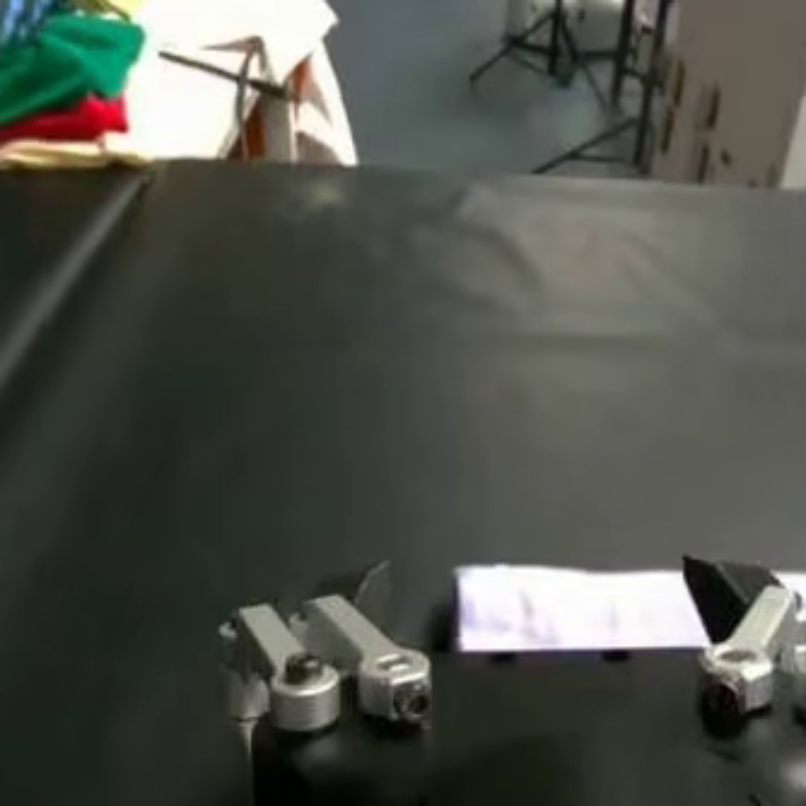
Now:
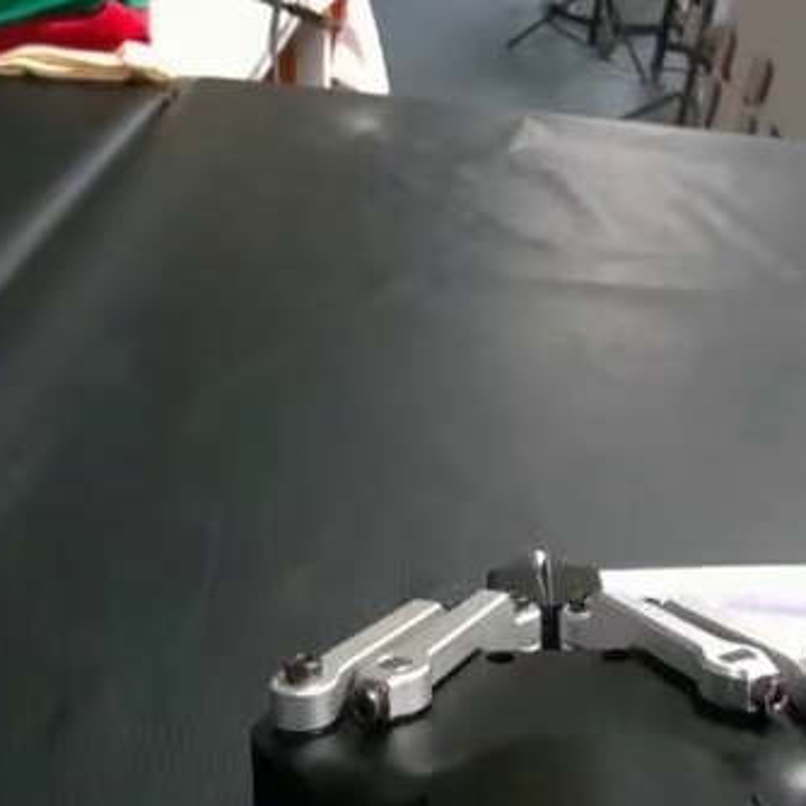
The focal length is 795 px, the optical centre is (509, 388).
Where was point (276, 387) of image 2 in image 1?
[260, 448]
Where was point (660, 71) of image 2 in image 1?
[618, 95]
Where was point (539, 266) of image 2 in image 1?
[489, 322]
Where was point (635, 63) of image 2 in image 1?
[595, 89]
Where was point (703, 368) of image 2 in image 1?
[634, 406]
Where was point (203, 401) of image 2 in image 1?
[198, 465]
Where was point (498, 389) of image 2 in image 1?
[454, 437]
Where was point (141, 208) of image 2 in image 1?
[130, 290]
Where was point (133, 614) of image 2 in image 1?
[151, 651]
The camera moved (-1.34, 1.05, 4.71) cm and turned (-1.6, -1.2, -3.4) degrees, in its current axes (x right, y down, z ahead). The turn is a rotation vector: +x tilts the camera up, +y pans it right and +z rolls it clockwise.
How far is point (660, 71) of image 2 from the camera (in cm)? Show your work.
In image 1: (618, 95)
Lens distortion: small
Corrected for the turn = (618, 95) rotated by (1.6, 1.2, 3.4) degrees = (654, 76)
Shift in x = 654 - 660 = -6 px, too small to triangulate
Estimated depth ≈ 307.2 cm
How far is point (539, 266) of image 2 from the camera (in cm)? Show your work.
In image 1: (489, 322)
Lens distortion: small
Corrected for the turn = (489, 322) rotated by (1.6, 1.2, 3.4) degrees = (510, 299)
Shift in y = 299 - 266 = 33 px
Pixels from centre = 299 - 388 = -89 px
Depth = (focal length × move down - pixels from centre × move ahead) / shift = (795 × 1.05 - (-89) × 4.71) / 33 = (834.75 - (-419.19)) / 33 = 1253.94 / 33 = 38.0 cm
